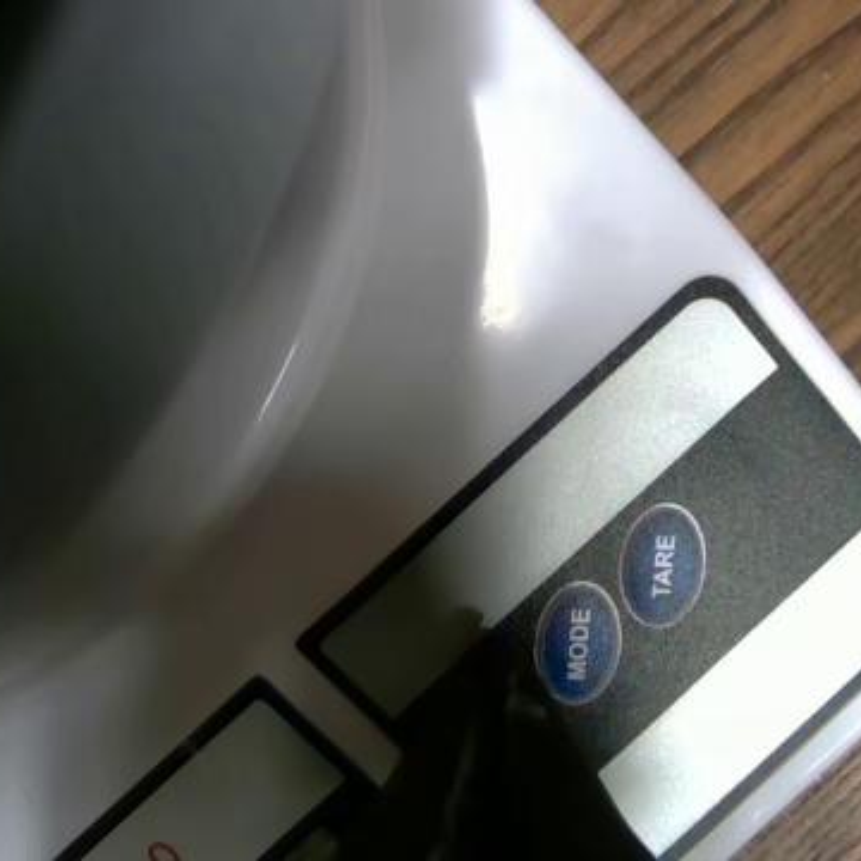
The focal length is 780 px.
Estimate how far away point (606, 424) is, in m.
0.096
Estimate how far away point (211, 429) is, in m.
0.094
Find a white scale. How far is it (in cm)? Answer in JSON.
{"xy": [594, 474], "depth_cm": 9.6}
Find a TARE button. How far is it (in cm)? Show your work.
Position in the image: (658, 560)
Endpoints: (662, 505), (662, 627)
Size in the image = 627 − 505 = 122 px
Physical size ≈ 1.6 cm
Depth = focal length × physical size ÷ size in the image = 780 × 1.6 ÷ 122 = 10.2 cm
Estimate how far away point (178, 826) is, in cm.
9.5
